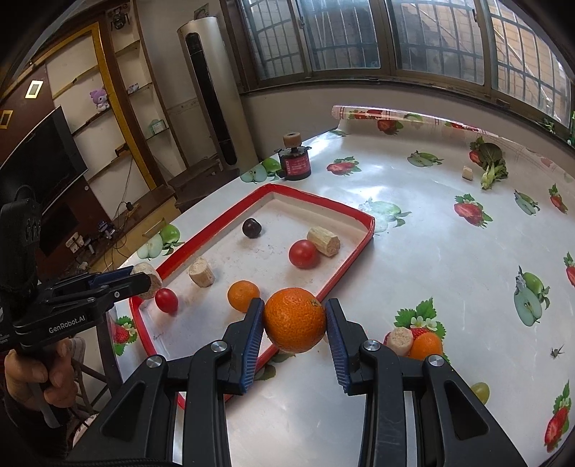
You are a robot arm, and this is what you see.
**How wide is the orange at (295, 320), so I know how far to open the claw? (in cm) Roughly is fine.**
3 cm.

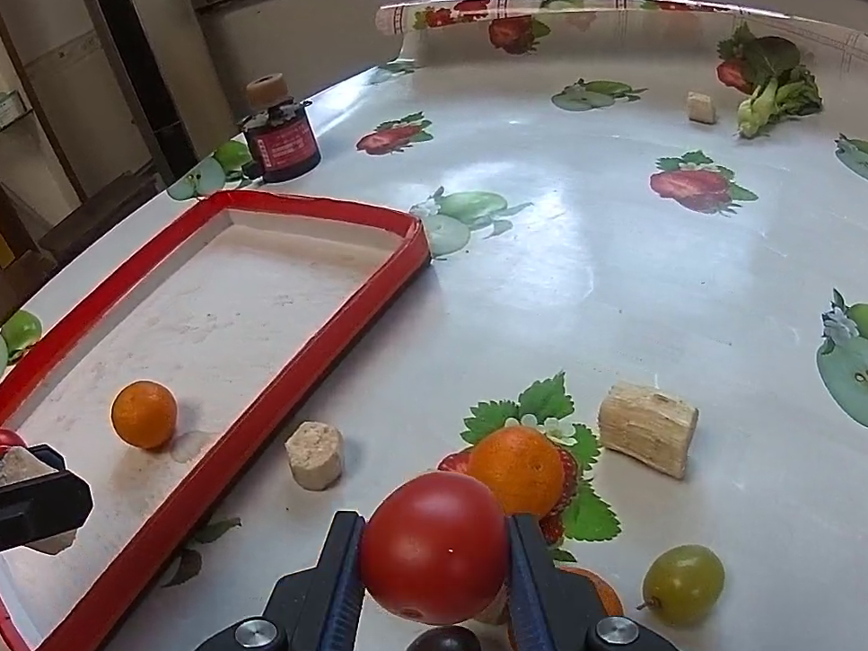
**How wide is the red tomato at (433, 545), so I know how far to open the claw? (in cm) Roughly is fine.**
3 cm.

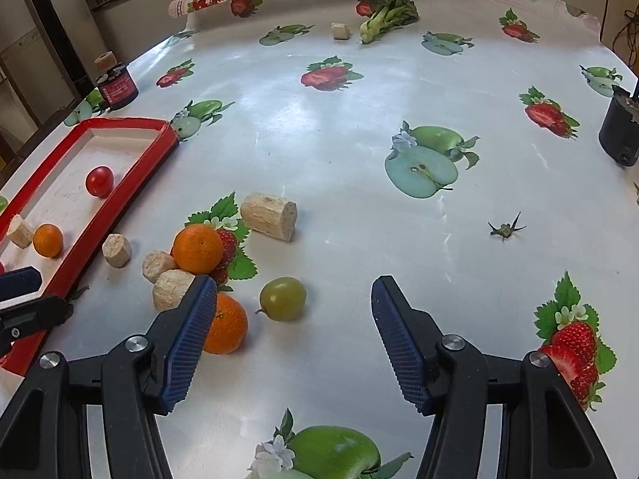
**How wide is the green fruit at (283, 298), so I know how far to open the claw? (in cm) Roughly is fine.**
3 cm.

